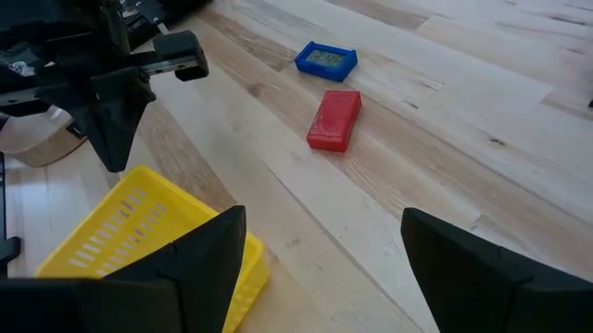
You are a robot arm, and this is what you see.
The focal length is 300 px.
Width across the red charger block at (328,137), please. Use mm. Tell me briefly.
Around 36 millimetres, I'd say.

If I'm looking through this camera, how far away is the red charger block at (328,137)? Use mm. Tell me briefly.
Close to 268 millimetres.

